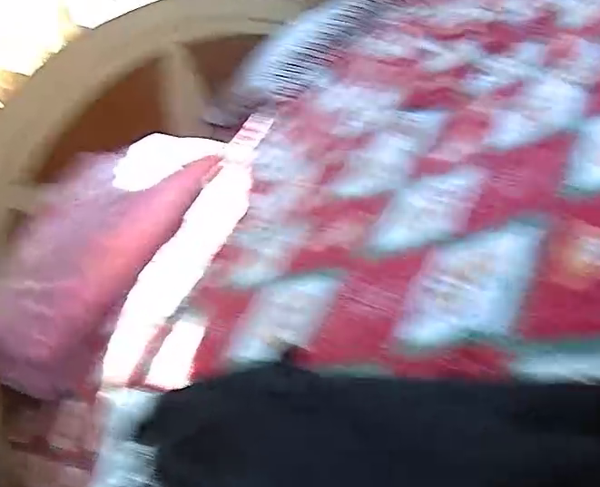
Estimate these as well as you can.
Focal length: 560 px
Input: I want to know how far pixel 20,481 is from the camera. No need to be exact.
Output: 91 cm
Input: From this vantage point, how far off is pixel 395,66? No need to be exact.
Output: 82 cm
Input: Given pixel 579,6 and pixel 517,360, return the one closer to the camera.
Output: pixel 517,360
